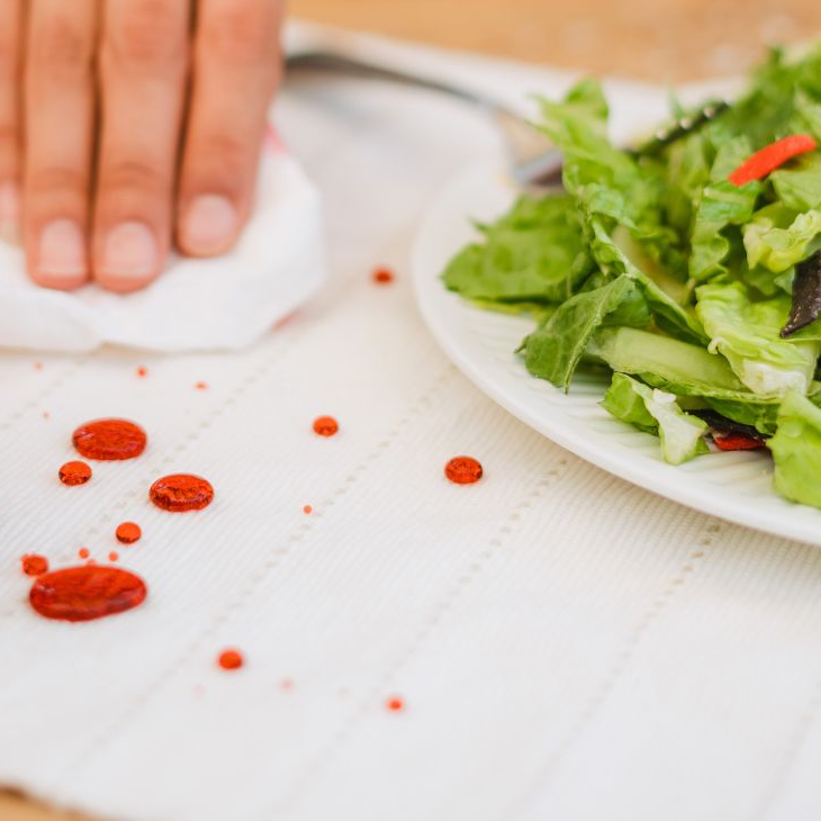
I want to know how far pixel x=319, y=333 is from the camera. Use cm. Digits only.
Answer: 41.7
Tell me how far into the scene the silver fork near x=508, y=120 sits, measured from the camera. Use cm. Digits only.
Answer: 48.4
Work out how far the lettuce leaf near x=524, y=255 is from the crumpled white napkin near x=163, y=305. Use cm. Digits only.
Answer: 7.0
